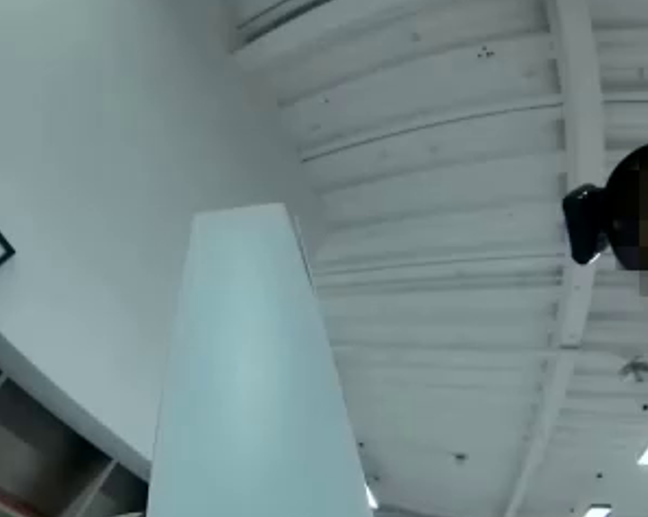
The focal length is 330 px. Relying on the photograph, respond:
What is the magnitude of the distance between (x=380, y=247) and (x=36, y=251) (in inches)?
67.59

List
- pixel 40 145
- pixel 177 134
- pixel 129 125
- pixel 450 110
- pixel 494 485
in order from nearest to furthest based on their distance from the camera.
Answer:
1. pixel 40 145
2. pixel 129 125
3. pixel 177 134
4. pixel 450 110
5. pixel 494 485

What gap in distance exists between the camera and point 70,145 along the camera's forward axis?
0.703 m

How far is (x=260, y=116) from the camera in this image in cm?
152.2

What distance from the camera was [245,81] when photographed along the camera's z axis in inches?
57.51

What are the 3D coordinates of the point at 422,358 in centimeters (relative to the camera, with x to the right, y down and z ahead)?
(74.5, 70.9, 238.3)

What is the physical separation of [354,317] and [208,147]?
1.592 metres

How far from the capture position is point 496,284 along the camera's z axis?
1.878 metres

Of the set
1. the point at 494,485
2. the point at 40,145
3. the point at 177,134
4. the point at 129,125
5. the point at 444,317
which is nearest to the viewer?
the point at 40,145

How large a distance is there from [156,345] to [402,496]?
469.1cm

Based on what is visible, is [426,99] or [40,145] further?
[426,99]

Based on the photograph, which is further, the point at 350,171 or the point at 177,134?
the point at 350,171

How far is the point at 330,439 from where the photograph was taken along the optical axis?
0.337 feet

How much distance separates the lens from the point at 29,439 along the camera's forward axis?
458mm

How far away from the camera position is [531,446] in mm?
2277

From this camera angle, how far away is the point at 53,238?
2.059 ft

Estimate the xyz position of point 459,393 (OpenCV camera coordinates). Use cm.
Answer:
(110.9, 100.7, 245.5)

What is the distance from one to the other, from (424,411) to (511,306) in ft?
4.407

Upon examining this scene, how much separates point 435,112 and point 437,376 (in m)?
1.816

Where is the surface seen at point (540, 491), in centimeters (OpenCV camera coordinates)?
(248.4, 227.1, 278.6)

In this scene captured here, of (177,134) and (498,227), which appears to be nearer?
(177,134)

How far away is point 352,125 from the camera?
1.662 m

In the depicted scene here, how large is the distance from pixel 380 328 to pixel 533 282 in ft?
3.375
